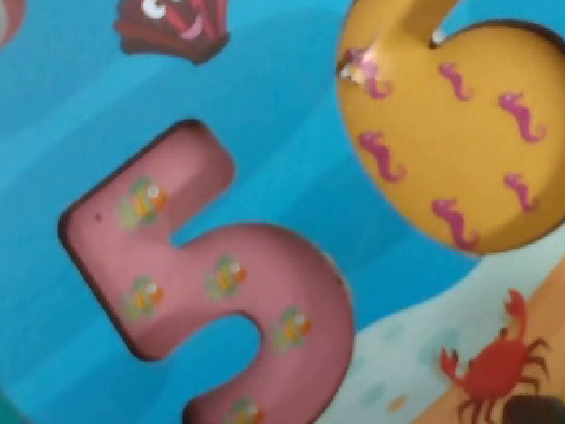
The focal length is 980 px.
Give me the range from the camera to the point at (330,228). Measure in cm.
16.6 centimetres
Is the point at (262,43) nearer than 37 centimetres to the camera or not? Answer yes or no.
Yes
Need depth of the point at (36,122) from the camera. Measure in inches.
6.6 inches
